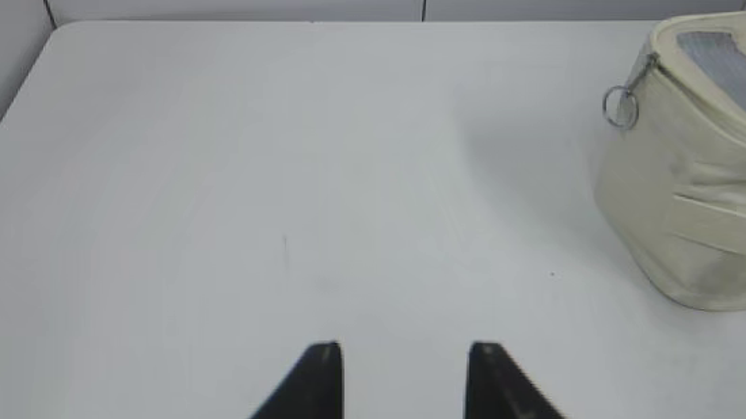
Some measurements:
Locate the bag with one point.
(716, 174)
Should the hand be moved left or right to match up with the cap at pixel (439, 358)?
This photo doesn't show any cap.
